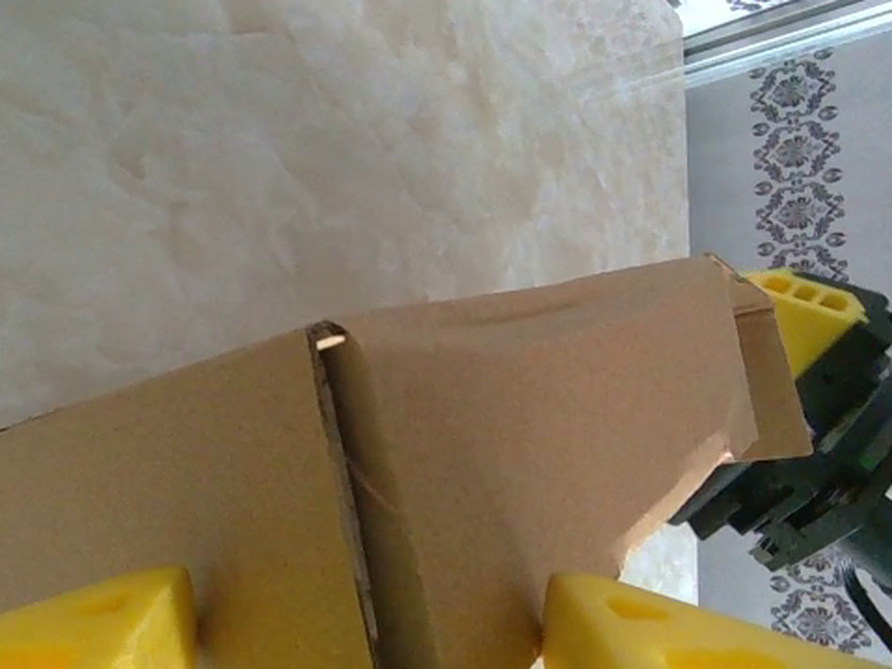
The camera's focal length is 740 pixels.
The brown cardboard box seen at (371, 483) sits 2.2 centimetres from the gripper's fingertips.
